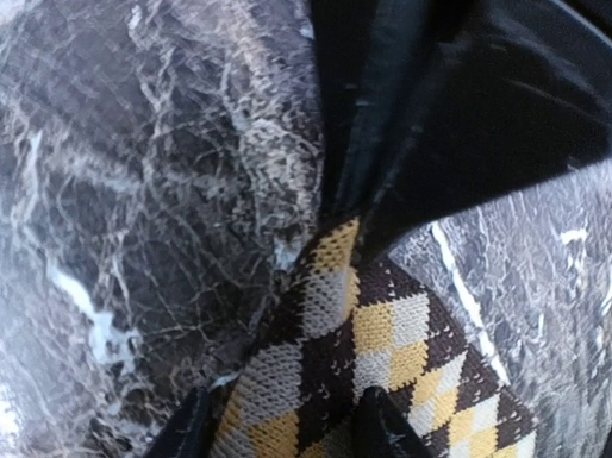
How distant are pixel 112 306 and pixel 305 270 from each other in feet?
0.162

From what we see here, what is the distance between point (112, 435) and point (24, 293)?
41mm

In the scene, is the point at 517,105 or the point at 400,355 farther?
the point at 400,355

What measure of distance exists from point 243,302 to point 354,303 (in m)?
0.030

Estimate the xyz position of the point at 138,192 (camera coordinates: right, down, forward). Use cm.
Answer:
(-4.3, -1.0, 9.9)

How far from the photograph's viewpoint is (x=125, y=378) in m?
0.089

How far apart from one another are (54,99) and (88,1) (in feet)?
0.117

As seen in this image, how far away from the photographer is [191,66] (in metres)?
0.111

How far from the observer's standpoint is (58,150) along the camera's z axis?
0.295ft

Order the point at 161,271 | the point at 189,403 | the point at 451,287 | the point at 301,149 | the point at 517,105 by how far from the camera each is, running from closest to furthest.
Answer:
the point at 517,105, the point at 189,403, the point at 161,271, the point at 301,149, the point at 451,287

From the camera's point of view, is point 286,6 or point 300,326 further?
point 286,6

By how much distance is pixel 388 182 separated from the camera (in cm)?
6.5

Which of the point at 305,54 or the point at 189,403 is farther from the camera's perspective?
the point at 305,54

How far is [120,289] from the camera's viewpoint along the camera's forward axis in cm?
9.2

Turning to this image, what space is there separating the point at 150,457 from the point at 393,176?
6.3cm

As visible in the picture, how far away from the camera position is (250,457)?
2.63 inches

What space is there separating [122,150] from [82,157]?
11 mm

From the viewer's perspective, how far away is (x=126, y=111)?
0.100 metres

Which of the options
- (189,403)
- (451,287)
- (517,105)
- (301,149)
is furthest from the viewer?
(451,287)

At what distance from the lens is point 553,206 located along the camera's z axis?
194mm

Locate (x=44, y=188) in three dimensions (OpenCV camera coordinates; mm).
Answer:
(-65, -10, 87)

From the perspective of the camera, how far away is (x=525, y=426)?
128 millimetres

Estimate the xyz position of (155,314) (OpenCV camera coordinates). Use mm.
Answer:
(-37, 21, 95)
